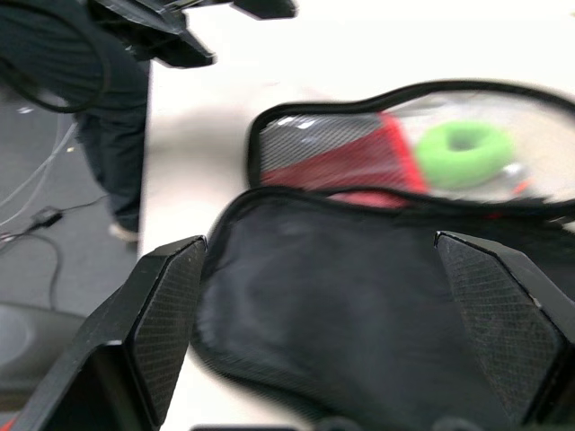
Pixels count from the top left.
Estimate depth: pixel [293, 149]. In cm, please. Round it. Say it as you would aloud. twenty-eight centimetres
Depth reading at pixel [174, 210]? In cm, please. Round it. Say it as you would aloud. twenty-five centimetres
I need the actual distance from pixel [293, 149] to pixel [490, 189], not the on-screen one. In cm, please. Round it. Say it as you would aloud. fourteen centimetres
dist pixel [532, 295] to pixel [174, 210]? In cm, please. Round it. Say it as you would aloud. twenty-three centimetres
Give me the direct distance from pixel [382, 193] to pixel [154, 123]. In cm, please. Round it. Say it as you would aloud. twenty-two centimetres
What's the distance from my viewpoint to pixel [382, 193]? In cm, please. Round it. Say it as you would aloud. twenty-three centimetres
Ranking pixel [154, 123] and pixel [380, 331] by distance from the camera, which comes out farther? pixel [154, 123]
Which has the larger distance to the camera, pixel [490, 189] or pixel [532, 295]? pixel [490, 189]
